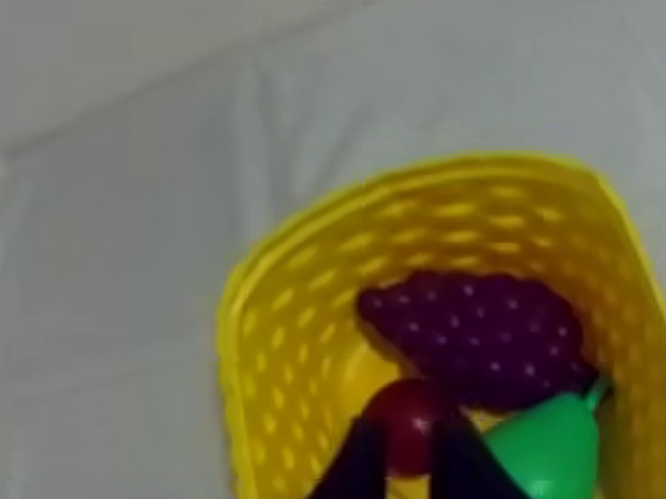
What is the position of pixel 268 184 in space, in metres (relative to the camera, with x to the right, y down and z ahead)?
(-0.044, -0.044, 0.482)

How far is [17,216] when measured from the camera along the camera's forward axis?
554 millimetres

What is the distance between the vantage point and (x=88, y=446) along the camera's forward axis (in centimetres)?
44.7

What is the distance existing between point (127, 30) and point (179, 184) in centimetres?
12.6

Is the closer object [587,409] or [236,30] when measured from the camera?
[587,409]

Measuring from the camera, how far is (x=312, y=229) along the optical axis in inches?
13.29

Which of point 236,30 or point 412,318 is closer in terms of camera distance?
point 412,318

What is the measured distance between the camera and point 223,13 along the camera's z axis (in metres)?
0.515

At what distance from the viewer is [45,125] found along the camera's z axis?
570 mm

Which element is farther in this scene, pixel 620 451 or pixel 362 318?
pixel 362 318

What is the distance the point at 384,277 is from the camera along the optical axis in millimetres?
372

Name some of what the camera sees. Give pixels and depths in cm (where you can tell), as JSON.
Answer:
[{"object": "yellow basket", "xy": [418, 184], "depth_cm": 33.1}, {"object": "pear", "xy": [548, 455], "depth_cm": 30.7}, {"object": "small red fruit", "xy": [409, 410]}]

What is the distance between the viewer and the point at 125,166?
1.752ft

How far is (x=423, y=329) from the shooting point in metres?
0.353

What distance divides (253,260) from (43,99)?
32.3 centimetres

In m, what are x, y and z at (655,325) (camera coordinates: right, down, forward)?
(0.132, 0.032, 0.272)

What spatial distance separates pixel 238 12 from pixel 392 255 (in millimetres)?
257

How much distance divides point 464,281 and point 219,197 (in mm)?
203
